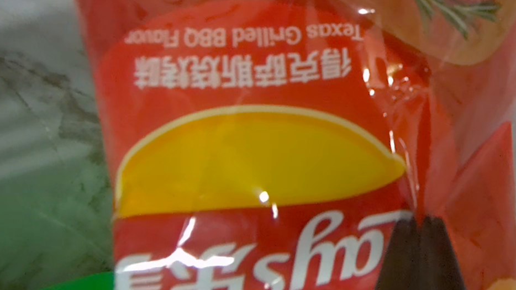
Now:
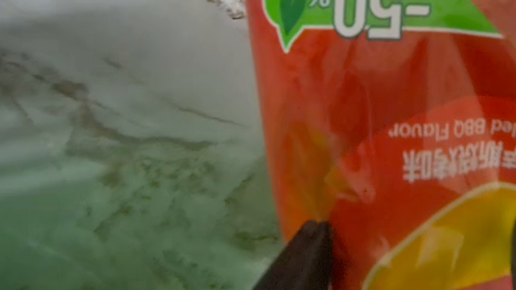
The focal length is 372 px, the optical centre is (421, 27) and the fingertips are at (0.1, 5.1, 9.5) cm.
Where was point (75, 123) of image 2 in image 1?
[63, 109]
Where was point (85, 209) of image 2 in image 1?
[79, 184]
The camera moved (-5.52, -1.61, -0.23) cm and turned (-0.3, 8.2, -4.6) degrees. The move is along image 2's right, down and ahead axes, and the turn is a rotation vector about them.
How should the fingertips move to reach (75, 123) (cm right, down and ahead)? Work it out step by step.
In image 1: (63, 109)
Lens distortion: small
With the camera's turn undone = (63, 109) rotated by (0.3, -8.2, 4.6) degrees = (-63, 85)
Shift in x = -63 - 75 = -138 px
Pixels from centre = -63 - 421 = -484 px
Depth = (focal length * move right - pixels from centre * move ahead) / shift = (372 * (-5.52) - (-484) * (-0.23)) / (-138) = (-2053.44 - 111.32) / (-138) = -2164.76 / (-138) = 15.7 cm
Right of the camera: about -14.6 cm
Down from the camera: about 3.8 cm
From the fingertips = (right, down, depth) - fingertips = (-14.6, 3.8, 15.7) - (0.1, 5.1, 9.5) = (-14.7, -1.3, 6.2) cm
Between the fingers? no
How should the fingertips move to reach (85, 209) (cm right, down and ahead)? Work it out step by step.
In image 1: (79, 184)
Lens distortion: small
With the camera's turn undone = (79, 184) rotated by (0.3, -8.2, 4.6) degrees = (-48, 173)
Shift in x = -48 - 85 = -133 px
Pixels from centre = -48 - 421 = -469 px
Depth = (focal length * move right - pixels from centre * move ahead) / shift = (372 * (-5.52) - (-469) * (-0.23)) / (-133) = (-2053.44 - 107.87) / (-133) = -2161.31 / (-133) = 16.3 cm
Right of the camera: about -14.8 cm
Down from the camera: about 7.4 cm
From the fingertips = (right, down, depth) - fingertips = (-14.8, 7.4, 16.3) - (0.1, 5.1, 9.5) = (-14.9, 2.3, 6.8) cm
Between the fingers? no
